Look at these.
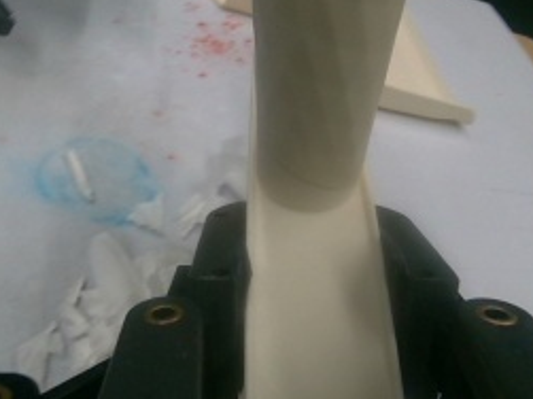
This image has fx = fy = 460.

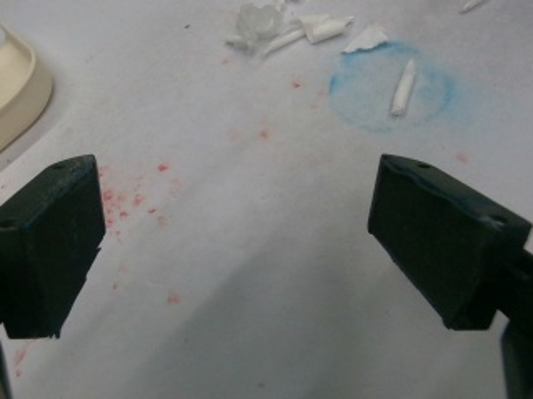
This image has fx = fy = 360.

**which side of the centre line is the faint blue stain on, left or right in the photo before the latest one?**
Left.

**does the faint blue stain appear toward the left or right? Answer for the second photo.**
Right.

